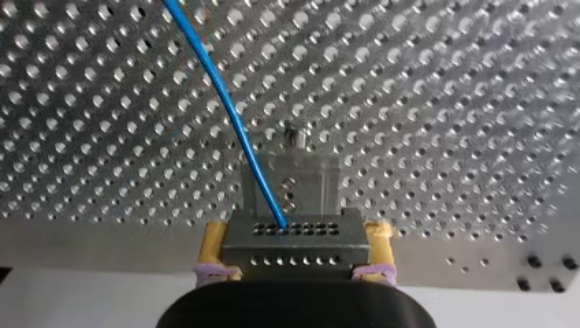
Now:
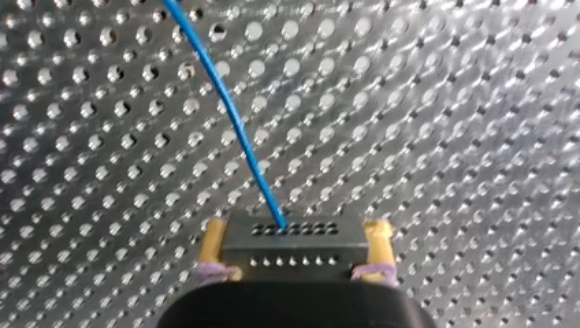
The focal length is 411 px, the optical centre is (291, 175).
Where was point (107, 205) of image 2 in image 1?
[124, 106]
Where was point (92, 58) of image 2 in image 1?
out of view
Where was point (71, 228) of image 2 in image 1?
[91, 125]
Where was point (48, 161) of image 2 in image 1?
[70, 61]
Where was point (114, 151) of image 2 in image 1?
[131, 55]
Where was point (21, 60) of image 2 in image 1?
out of view
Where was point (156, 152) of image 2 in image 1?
[170, 59]
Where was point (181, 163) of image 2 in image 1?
[193, 71]
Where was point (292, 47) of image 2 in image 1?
out of view
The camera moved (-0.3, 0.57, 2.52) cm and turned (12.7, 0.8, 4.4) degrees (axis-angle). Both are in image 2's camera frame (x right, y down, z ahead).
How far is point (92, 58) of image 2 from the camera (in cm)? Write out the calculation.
Match in image 1: out of view, so can't triangulate
Estimated depth ≈ 23.9 cm
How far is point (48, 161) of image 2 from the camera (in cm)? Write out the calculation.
Match in image 1: (70, 61)
Lens distortion: small
Corrected for the turn = (70, 61) rotated by (-12.7, -0.8, -4.4) degrees = (65, 171)
Disparity in x = 65 − 48 = 17 px
Pixels from centre = 65 − 291 = -226 px
Depth = (focal length × move right − pixels from centre × move ahead) ÷ disparity = (411 × (-0.3) − (-226) × 2.52) ÷ 17 = (-123.3 − (-569.52)) ÷ 17 = 446.22 ÷ 17 = 26.2 cm
